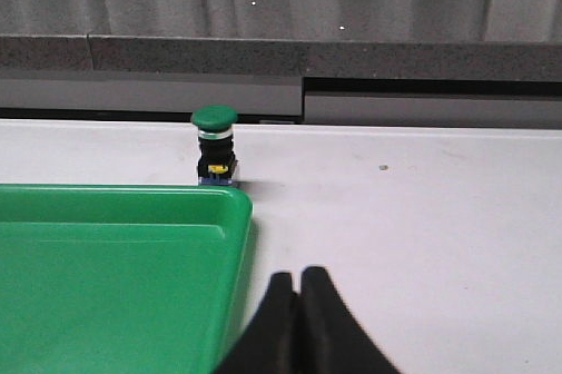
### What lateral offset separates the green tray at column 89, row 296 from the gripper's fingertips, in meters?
left by 0.141

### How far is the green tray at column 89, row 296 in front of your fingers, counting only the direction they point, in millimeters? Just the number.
219

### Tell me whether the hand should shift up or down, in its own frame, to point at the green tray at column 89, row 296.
down

